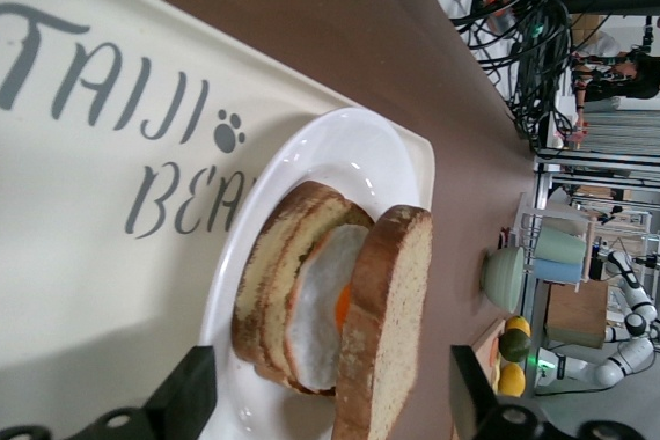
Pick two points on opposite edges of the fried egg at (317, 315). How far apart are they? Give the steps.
Real size ≈ 8.2 cm
Endpoints: (303, 384), (337, 227)
Size in the image = √((337 - 303)² + (384 - 227)²) = 161 px
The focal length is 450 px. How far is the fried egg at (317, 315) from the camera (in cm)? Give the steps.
Depth = focal length · real size / size in the image = 450 · 8.2 / 161 = 22.9 cm
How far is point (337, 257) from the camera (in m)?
0.237
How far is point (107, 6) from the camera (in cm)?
14.8
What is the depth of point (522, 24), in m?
0.719
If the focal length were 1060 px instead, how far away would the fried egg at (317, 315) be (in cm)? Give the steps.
Depth = focal length · real size / size in the image = 1060 · 8.2 / 161 = 54.0 cm
